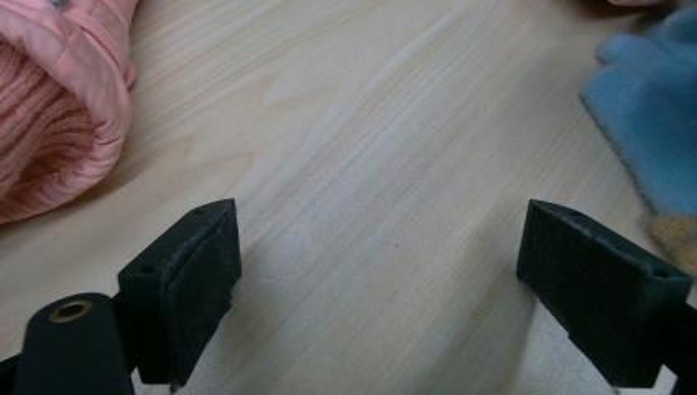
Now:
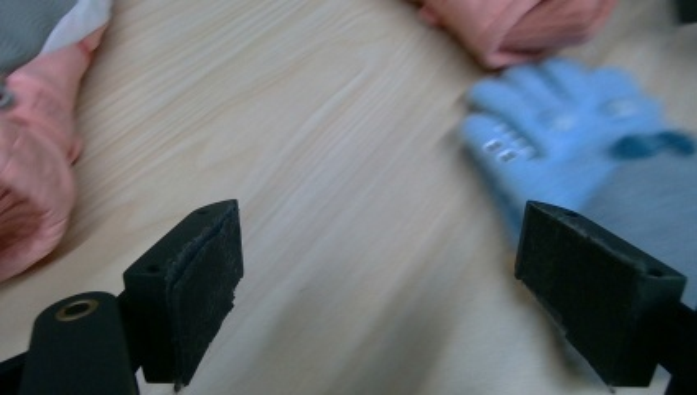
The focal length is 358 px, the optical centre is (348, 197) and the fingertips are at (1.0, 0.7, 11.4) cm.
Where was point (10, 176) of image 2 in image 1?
[63, 70]
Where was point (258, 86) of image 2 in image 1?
[334, 21]
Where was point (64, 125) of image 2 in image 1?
[122, 41]
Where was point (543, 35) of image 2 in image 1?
out of view
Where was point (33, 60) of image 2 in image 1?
out of view
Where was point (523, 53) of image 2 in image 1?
out of view
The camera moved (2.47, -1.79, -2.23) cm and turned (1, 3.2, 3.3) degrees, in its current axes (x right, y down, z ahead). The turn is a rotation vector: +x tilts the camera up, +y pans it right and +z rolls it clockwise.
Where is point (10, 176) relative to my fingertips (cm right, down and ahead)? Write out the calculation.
Match in image 1: (63, 70)
Lens distortion: small
Without the rotation = (63, 70) rotated by (-1, -3.2, -3.3) degrees = (23, 89)
Parallax in y = 89 - 176 = -87 px
Pixels from centre = 89 - 197 = -108 px
Depth = (focal length * move down - pixels from centre * move ahead) / parallax = (358 * (-1.79) - (-108) * (-2.23)) / (-87) = (-640.82 - 240.84) / (-87) = -881.66 / (-87) = 10.1 cm
Right of the camera = (x - centre x) * depth / focal length = (10 - 348) * 10.1 / 358 = -9.5 cm
Down from the camera = (y - centre y) * depth / focal length = (176 - 197) * 10.1 / 358 = -0.6 cm
From the fingertips = (right, down, depth) - fingertips = (-9.5, -0.6, 10.1) - (1.0, 0.7, 11.4) = (-10.5, -1.3, -1.3) cm
Would closing now pinch that exact spot? no
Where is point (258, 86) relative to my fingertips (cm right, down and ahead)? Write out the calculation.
Match in image 1: (334, 21)
Lens distortion: small
Without the rotation = (334, 21) rotated by (-1, -3.2, -3.3) degrees = (304, 30)
Parallax in y = 30 - 86 = -56 px
Pixels from centre = 30 - 197 = -167 px
Depth = (focal length * move down - pixels from centre * move ahead) / parallax = (358 * (-1.79) - (-167) * (-2.23)) / (-56) = (-640.82 - 372.41) / (-56) = -1013.23 / (-56) = 18.1 cm
Right of the camera = (x - centre x) * depth / focal length = (258 - 348) * 18.1 / 358 = -4.6 cm
Down from the camera = (y - centre y) * depth / focal length = (86 - 197) * 18.1 / 358 = -5.6 cm
From the fingertips = (right, down, depth) - fingertips = (-4.6, -5.6, 18.1) - (1.0, 0.7, 11.4) = (-5.6, -6.3, 6.7) cm
Would closing now pinch that exact spot? no
